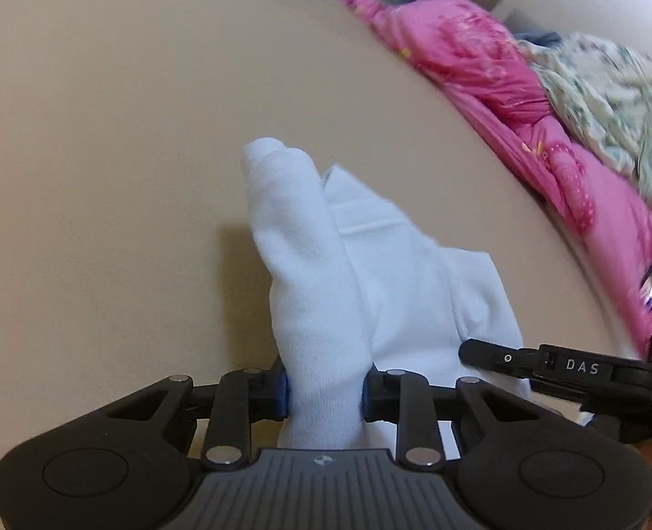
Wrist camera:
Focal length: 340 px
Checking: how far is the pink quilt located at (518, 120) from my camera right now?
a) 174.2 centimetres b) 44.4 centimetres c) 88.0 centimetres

c

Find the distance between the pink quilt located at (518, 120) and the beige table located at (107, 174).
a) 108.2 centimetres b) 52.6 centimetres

a

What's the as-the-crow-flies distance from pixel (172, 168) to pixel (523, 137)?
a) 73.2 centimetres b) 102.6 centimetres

b

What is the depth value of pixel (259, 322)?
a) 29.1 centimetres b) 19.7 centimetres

b

